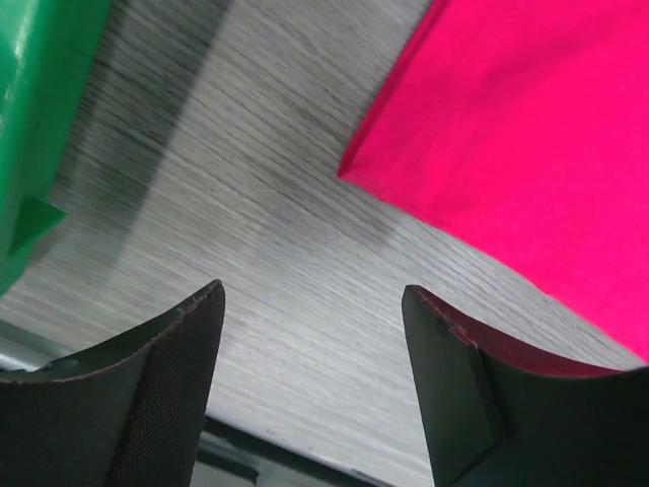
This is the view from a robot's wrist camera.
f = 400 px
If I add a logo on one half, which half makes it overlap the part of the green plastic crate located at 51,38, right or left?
left
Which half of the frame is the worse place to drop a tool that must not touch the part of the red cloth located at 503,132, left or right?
right
